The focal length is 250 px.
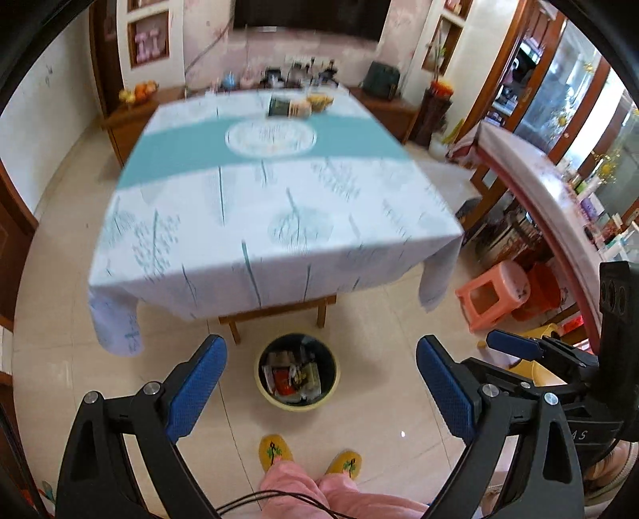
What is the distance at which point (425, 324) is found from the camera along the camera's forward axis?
41.55 inches

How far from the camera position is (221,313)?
0.430 meters

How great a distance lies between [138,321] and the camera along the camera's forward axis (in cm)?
84.4

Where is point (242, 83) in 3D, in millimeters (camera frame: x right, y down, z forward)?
(-554, -1365, 1339)

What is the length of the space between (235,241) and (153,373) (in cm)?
82.5

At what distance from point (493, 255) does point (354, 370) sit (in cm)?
111.0

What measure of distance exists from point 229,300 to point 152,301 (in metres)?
0.131

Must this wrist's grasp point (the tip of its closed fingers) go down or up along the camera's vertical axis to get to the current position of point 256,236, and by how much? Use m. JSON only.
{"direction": "up", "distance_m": 0.083}

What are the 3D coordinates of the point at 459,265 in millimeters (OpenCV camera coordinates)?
(834, -29, 1287)

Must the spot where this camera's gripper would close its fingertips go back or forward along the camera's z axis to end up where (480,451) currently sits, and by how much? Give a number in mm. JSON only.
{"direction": "back", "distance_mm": 89}

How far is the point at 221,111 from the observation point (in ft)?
1.748

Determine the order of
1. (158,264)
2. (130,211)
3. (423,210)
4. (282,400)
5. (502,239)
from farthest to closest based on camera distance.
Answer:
(502,239)
(282,400)
(423,210)
(130,211)
(158,264)

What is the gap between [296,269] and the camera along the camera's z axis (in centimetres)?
36.6

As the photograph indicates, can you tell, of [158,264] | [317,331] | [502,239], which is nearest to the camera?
[158,264]

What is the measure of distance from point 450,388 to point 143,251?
15.23 inches

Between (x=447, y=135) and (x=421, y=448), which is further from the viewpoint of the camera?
(x=447, y=135)

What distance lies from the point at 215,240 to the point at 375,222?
250 millimetres

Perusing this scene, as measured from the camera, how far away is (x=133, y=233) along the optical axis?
30.7 cm

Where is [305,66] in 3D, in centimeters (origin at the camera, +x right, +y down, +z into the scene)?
(-9.8, -154.4, 138.4)

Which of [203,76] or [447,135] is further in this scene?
[447,135]

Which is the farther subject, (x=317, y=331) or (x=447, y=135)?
(x=447, y=135)

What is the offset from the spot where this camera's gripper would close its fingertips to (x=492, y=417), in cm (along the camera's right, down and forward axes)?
(5.5, 1.2, -7.8)

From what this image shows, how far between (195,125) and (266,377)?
28.25 inches

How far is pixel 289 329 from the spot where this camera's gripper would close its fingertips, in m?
0.856

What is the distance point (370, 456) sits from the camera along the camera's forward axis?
725 millimetres

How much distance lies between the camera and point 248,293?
38.5 centimetres

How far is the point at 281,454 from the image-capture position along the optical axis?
0.660m
